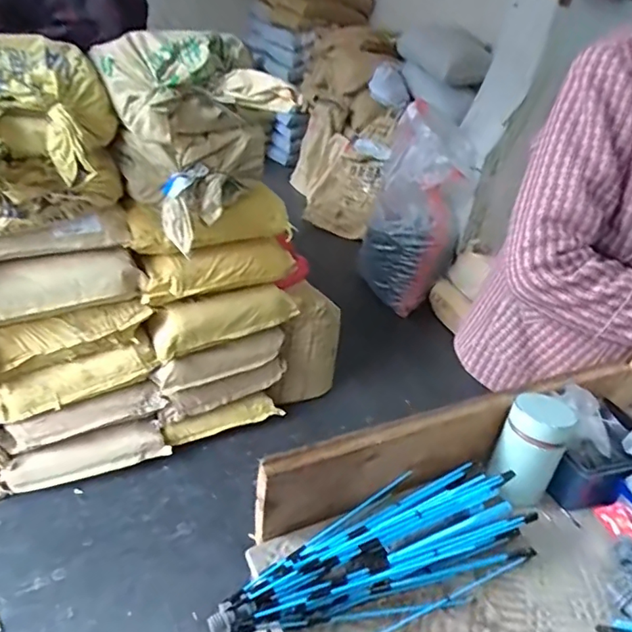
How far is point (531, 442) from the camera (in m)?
0.543
